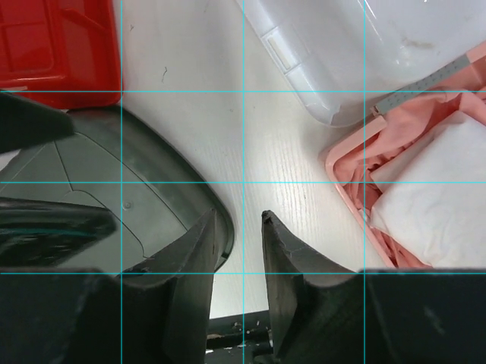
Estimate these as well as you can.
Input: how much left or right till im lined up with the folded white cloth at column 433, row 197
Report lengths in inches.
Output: 7.1 in to the right
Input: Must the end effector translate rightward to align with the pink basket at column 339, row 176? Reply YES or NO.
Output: YES
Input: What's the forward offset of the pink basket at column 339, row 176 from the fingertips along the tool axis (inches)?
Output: 3.7 in
